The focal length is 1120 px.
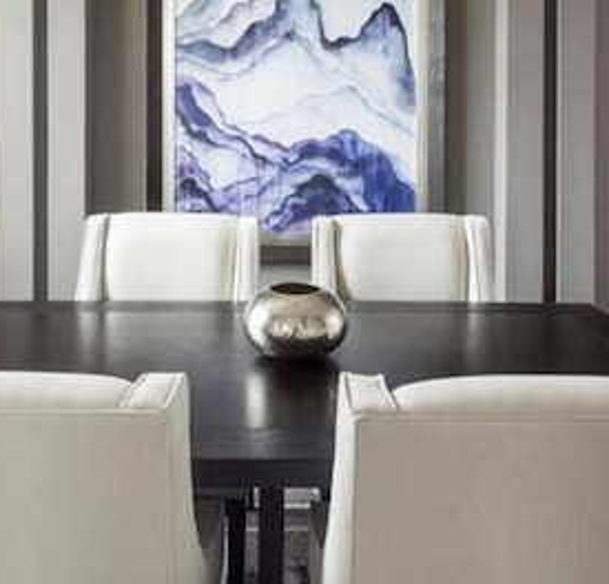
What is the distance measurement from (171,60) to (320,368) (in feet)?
9.02

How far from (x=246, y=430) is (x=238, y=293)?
1.42m

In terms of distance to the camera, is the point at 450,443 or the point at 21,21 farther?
the point at 21,21

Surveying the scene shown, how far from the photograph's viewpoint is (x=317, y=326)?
2174mm

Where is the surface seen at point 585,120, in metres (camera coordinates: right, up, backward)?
(1.12, 0.68, -4.47)

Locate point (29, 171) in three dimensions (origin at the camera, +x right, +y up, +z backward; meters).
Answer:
(-1.09, 0.48, -4.42)

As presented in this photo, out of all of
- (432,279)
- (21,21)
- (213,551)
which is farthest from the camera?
(21,21)

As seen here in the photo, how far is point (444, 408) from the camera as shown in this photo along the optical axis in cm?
123

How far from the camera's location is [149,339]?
7.88 ft

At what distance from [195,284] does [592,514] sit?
6.51 feet

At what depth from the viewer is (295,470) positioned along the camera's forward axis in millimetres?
1595

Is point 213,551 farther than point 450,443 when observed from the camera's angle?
Yes

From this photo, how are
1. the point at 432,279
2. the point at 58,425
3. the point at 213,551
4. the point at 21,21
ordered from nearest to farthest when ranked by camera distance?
the point at 58,425
the point at 213,551
the point at 432,279
the point at 21,21

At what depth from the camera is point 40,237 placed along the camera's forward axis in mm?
4507

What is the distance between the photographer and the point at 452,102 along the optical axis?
4660 millimetres

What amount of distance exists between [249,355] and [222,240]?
3.10 feet

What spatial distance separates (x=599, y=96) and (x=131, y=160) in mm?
1972

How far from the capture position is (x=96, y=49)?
4.61m

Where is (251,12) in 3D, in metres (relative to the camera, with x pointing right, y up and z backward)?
(-0.22, 1.15, -4.58)

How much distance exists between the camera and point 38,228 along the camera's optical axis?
4.48 m

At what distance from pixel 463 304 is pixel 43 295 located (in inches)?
88.0

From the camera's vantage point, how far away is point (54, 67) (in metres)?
4.43

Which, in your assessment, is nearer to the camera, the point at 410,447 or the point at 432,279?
the point at 410,447
